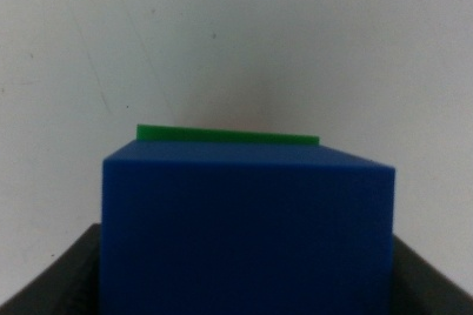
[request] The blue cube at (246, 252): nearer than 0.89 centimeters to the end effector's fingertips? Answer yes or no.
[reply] no
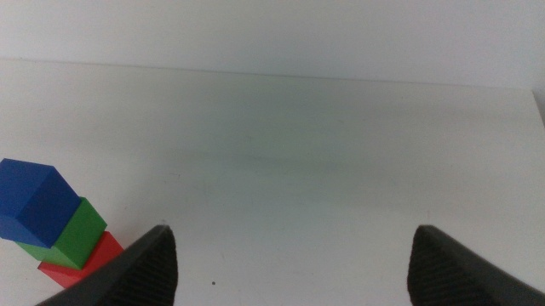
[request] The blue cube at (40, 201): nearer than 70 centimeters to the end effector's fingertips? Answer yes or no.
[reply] yes
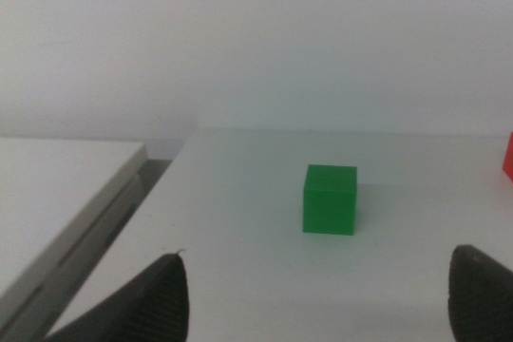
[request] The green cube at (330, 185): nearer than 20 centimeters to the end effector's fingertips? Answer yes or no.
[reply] no
